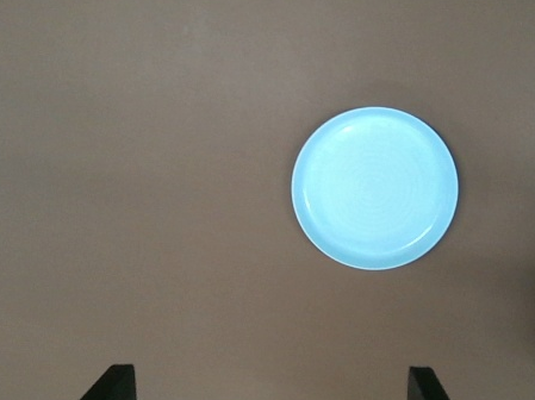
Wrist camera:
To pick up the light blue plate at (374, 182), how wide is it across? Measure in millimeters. ~185 mm
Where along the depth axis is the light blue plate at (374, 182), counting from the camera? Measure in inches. ~20.9 in
